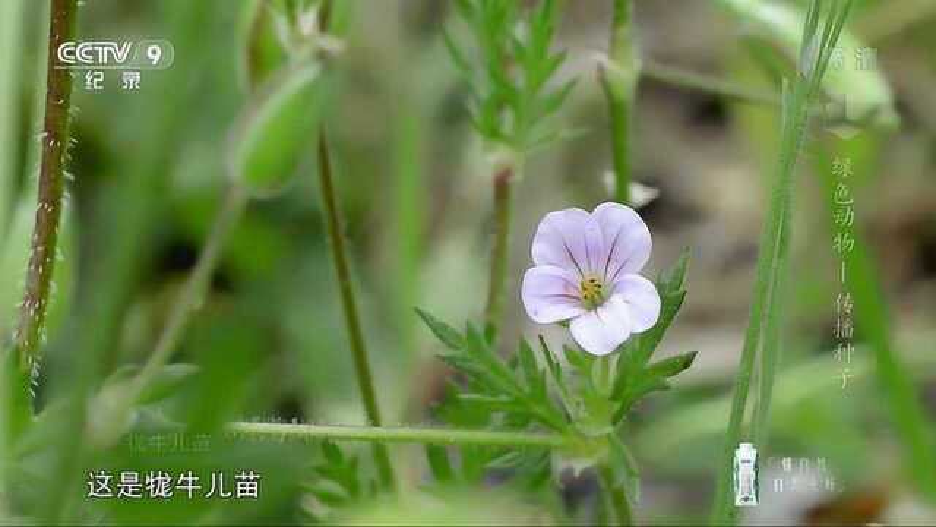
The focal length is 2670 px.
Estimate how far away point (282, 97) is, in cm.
20.5
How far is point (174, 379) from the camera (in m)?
0.20
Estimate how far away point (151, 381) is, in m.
0.20
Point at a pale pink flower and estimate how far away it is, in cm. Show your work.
Location: (593, 275)
Endpoints: (574, 208), (612, 350)
Apparent span = √((612 − 574)² + (350 − 208)²) = 147 px
Actual span ≈ 1.1 cm
Depth = focal length × actual span / apparent span = 2670 × 1.1 / 147 = 20.0 cm
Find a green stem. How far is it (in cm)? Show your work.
Location: (348, 302)
Endpoints: (322, 129), (389, 486)
Apparent span = √((389 − 322)² + (486 − 129)²) = 363 px
Actual span ≈ 2.9 cm
Depth = focal length × actual span / apparent span = 2670 × 2.9 / 363 = 21.3 cm
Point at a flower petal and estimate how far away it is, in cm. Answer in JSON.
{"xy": [622, 239], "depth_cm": 19.3}
